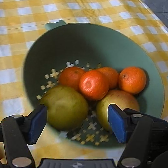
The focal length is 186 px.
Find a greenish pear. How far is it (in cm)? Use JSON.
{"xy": [65, 108], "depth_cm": 22.6}
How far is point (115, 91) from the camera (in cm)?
26.8
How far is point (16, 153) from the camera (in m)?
0.065
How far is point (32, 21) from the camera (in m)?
0.395
